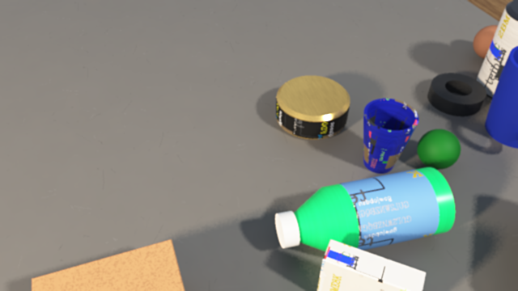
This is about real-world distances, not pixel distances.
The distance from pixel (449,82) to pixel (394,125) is 15 centimeters.
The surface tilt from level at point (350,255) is 0°.
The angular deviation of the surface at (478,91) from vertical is 90°.
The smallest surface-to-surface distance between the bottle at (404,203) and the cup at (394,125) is 3 centimeters.
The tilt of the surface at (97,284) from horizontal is 0°.
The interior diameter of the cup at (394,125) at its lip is 5 centimeters.
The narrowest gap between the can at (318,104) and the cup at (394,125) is 4 centimeters.
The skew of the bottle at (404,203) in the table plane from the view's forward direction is 76°.
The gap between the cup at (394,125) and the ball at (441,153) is 2 centimeters.
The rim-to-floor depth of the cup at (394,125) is 6 centimeters.
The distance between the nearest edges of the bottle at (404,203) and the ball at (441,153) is 4 centimeters.
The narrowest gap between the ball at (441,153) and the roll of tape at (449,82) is 7 centimeters.
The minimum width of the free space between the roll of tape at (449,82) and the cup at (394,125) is 11 centimeters.
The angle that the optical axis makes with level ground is 44°.
